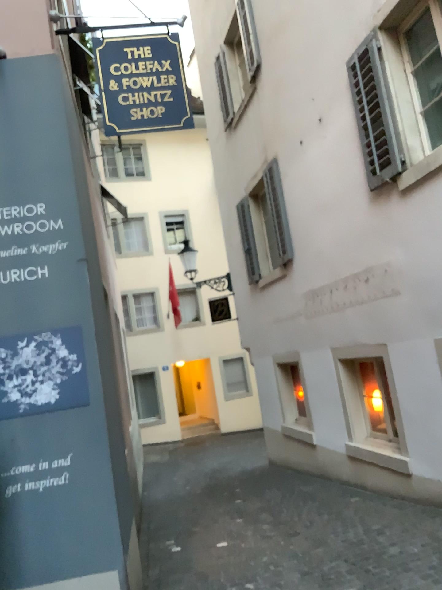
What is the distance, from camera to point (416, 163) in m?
4.35

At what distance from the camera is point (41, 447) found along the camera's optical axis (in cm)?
304

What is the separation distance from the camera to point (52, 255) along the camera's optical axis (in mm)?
3252

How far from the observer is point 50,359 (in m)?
3.12

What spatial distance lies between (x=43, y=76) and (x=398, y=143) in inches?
120

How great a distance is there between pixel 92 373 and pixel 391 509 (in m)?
3.47

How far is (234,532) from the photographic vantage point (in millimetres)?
4891

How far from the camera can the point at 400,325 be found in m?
4.81

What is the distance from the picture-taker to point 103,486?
3031 mm

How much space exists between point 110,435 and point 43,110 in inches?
89.2

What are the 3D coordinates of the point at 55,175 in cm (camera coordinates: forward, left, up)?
(334, 111, 77)

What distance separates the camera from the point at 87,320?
3188 mm

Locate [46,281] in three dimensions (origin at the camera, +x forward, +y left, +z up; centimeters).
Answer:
(322, 113, 5)

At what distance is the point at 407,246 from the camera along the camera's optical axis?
455 cm

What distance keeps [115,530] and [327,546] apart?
2.03 meters

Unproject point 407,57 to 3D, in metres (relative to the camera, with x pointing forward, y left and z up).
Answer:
(4.47, -1.70, 2.09)

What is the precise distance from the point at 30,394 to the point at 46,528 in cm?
79
